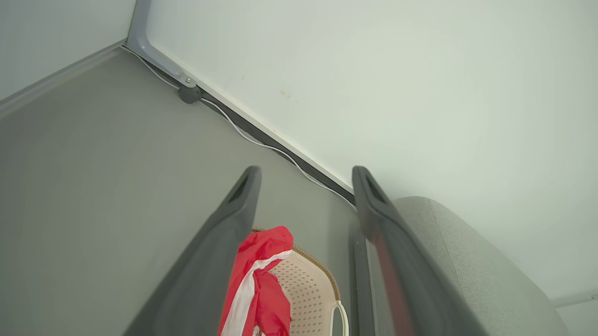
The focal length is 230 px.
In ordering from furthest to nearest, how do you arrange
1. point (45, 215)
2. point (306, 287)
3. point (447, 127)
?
point (447, 127) > point (306, 287) > point (45, 215)

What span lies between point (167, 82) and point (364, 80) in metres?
0.543

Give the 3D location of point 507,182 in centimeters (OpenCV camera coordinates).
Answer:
(68.3, 7.4, 72.9)

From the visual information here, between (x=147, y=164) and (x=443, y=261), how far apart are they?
2.321 feet

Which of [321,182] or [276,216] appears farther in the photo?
[321,182]

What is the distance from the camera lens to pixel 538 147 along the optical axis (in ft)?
2.063

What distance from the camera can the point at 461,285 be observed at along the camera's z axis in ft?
1.568

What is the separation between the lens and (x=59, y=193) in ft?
1.177

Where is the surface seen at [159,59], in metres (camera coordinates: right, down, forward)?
(-0.374, -0.269, 0.601)

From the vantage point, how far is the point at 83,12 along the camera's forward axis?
1.363 feet

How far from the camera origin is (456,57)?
1.788 ft

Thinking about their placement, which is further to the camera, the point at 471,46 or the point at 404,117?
the point at 404,117

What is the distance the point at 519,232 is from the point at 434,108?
68.7 cm

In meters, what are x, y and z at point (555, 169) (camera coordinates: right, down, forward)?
(0.780, 0.029, 0.656)

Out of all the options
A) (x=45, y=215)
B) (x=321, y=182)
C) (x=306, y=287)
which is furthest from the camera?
(x=321, y=182)

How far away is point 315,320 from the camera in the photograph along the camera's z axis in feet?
1.580

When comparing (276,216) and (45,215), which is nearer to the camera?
(45,215)

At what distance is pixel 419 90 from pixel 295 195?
48.8cm

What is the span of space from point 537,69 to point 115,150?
970 mm

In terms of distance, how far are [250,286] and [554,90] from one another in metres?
0.841

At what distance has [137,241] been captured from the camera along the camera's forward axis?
1.344 ft

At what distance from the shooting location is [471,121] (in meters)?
0.637

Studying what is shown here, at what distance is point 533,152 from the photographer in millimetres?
643
